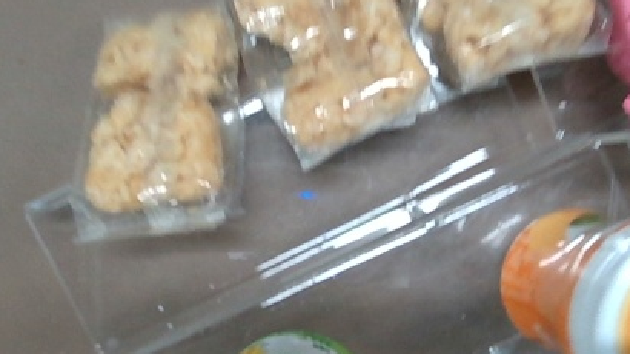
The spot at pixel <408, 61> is 2.1 inches above the table.
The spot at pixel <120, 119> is 1.7 inches above the table.
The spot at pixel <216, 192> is 2.2 inches above the table.
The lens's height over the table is 11.9 inches.
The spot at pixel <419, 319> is 0.0 inches above the table.
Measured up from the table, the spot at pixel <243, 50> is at 0.8 inches.
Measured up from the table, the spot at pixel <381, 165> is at 0.0 inches.
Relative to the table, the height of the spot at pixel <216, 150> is 2.0 inches.
